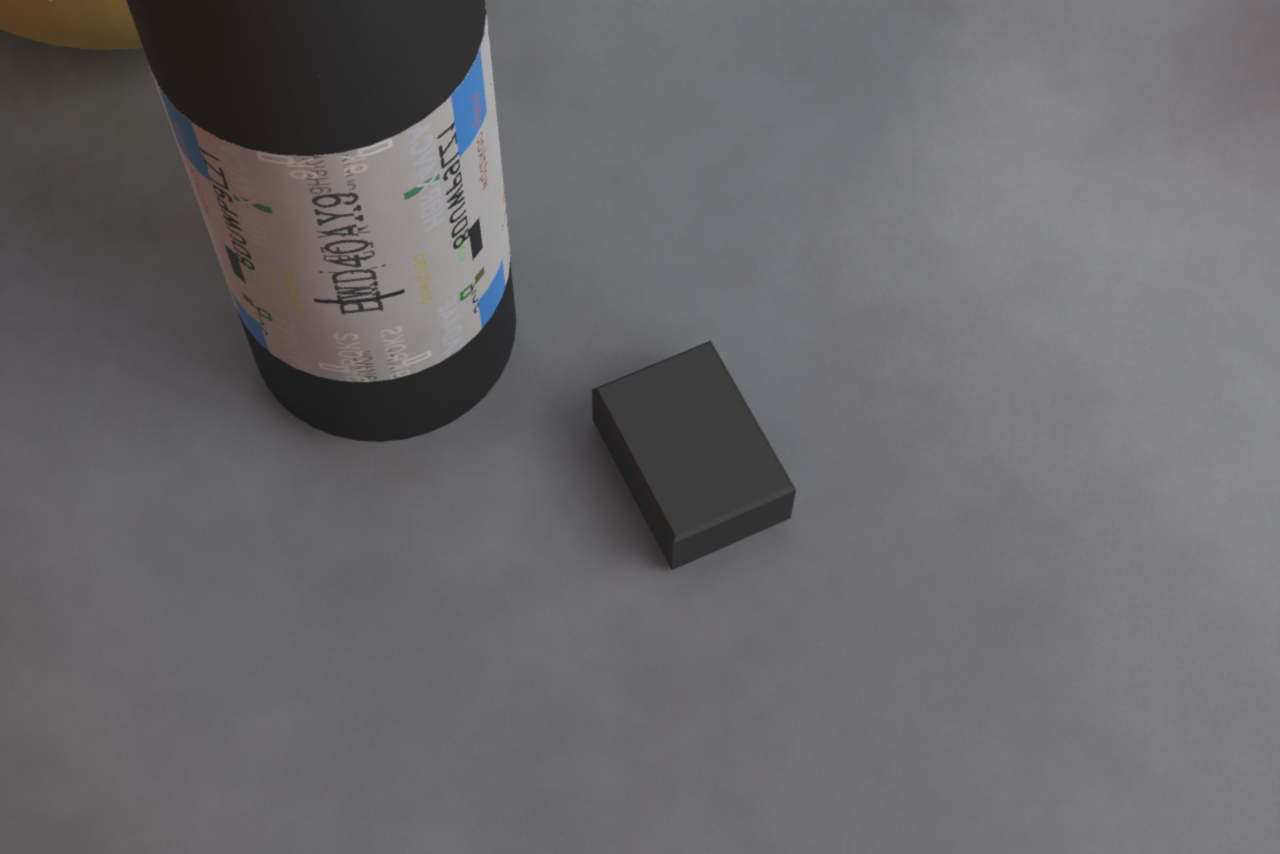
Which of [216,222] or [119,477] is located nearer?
[216,222]

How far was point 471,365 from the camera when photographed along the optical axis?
0.574 meters

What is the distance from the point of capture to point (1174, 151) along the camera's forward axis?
25.44 inches

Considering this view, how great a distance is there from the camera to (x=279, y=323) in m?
0.533

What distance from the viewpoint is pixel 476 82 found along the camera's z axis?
474mm

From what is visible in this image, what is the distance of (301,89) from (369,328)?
110 millimetres

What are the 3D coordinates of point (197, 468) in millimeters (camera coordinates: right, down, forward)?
(-142, 13, 585)

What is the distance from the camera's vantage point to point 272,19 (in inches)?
16.02

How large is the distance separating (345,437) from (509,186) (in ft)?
0.363

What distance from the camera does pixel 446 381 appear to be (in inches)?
22.44

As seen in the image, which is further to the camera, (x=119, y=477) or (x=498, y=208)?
(x=119, y=477)

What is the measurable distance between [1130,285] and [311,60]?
0.316m

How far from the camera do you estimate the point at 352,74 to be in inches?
16.89

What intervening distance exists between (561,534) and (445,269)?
0.101 meters

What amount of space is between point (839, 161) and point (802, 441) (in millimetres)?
112

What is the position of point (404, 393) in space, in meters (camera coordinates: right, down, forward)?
(-0.073, -0.010, 0.565)

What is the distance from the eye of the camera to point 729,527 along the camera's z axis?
0.560m

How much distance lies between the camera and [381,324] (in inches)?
20.72

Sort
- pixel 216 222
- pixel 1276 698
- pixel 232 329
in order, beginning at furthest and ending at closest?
pixel 232 329
pixel 1276 698
pixel 216 222

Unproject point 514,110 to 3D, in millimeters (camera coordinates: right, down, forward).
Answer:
(-45, -113, 652)

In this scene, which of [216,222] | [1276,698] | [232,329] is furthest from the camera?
[232,329]

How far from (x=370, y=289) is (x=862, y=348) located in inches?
7.05

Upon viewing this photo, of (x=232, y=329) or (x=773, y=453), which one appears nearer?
(x=773, y=453)
